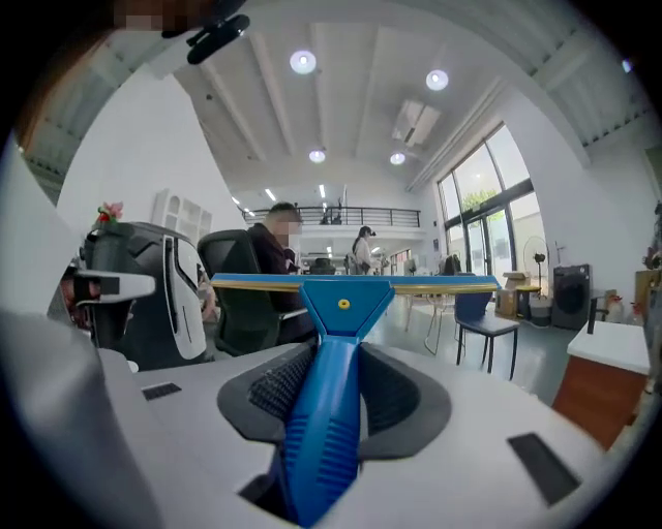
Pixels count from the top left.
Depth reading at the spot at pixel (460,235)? 4.4 m
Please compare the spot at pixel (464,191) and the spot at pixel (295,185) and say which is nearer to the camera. the spot at pixel (464,191)
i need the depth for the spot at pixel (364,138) 4.6 m
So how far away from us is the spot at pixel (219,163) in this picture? 5.1 m
